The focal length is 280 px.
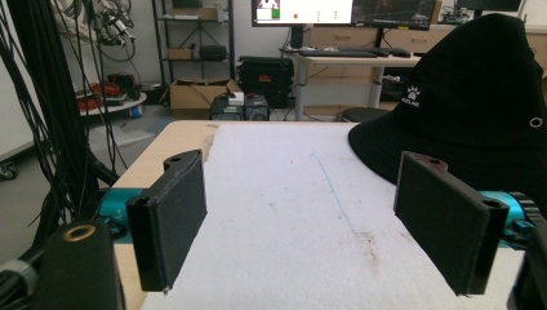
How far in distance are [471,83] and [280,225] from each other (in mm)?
249

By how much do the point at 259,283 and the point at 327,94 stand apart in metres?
1.90

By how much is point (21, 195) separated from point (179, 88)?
1.32m

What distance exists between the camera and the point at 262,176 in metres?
0.29

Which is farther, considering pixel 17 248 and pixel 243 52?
pixel 243 52

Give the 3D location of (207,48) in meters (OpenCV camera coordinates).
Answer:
(-0.668, -1.067, 2.798)

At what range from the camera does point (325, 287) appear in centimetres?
16.9

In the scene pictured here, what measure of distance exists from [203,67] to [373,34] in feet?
5.68

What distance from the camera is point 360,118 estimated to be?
4.137ft

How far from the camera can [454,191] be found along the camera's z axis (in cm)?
7.6

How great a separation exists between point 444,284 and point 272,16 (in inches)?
66.36

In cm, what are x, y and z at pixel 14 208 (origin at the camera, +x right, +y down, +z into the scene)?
(-125.9, 26.0, 135.3)

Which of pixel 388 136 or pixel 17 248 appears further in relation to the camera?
pixel 17 248

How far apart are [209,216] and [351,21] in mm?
1858

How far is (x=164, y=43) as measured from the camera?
2.94 meters

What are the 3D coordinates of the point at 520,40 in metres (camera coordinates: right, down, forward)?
(0.229, -0.106, 0.258)

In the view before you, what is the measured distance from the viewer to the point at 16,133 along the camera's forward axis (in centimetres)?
171.2

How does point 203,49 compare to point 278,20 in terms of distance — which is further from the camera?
point 203,49

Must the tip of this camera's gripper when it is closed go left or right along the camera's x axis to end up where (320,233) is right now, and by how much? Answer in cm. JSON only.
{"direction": "right", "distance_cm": 2.6}

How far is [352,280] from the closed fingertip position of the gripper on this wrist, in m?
0.10

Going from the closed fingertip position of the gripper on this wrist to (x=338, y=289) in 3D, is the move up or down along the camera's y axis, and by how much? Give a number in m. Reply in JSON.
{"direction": "down", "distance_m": 0.074}

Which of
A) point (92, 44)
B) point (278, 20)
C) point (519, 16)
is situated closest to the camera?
point (278, 20)

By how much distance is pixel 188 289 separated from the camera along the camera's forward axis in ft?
0.54

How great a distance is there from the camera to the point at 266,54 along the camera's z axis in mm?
3116

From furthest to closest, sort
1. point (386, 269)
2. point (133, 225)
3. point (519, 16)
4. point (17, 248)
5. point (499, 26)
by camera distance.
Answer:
point (519, 16) → point (17, 248) → point (499, 26) → point (386, 269) → point (133, 225)

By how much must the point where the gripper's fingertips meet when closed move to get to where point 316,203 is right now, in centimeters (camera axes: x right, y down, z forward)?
(2.9, 3.5, 13.6)

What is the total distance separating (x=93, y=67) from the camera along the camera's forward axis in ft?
7.69
